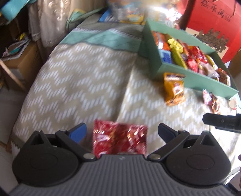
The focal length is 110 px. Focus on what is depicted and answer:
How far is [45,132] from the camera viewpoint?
156 millimetres

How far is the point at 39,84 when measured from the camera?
20.0 centimetres

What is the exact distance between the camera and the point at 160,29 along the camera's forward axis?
342 mm

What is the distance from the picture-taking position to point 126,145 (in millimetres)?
157

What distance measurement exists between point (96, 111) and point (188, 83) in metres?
0.225

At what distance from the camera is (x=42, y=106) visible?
180 millimetres

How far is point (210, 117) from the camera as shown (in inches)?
5.23

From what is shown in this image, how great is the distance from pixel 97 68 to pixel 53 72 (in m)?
0.107

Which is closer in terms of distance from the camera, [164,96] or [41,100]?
[41,100]

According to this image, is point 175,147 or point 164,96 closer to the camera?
point 175,147

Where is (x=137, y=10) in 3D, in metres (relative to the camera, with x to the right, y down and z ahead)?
(0.063, -0.333, 0.335)

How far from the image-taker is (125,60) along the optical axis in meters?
0.262

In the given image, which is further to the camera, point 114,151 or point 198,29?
point 198,29

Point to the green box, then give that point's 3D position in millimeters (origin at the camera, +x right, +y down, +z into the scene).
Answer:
[188,77], at (153, -45, 221)

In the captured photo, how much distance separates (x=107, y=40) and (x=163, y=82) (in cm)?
19.2

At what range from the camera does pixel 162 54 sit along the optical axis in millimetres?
279

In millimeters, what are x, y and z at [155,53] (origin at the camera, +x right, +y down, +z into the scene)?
(76, -96, 229)

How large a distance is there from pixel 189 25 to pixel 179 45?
0.868 feet

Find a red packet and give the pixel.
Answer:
[119,139]
